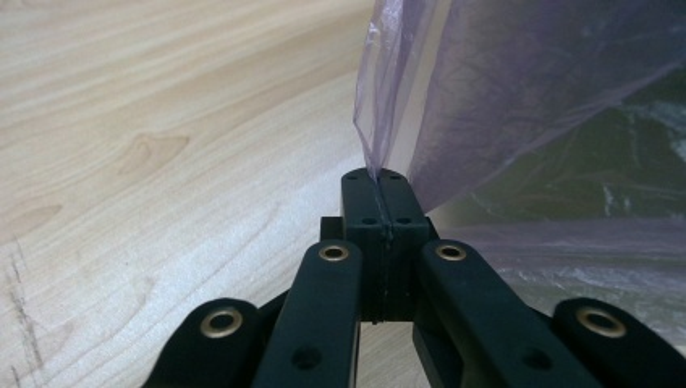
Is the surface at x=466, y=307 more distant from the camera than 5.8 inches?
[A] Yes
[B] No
[B]
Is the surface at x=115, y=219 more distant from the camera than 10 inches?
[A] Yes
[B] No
[B]
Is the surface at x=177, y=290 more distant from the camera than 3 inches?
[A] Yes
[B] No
[A]
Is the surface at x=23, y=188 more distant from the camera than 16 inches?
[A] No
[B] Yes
[A]
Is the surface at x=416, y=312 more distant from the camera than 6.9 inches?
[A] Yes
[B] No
[B]
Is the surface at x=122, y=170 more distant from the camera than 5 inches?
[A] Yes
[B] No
[A]
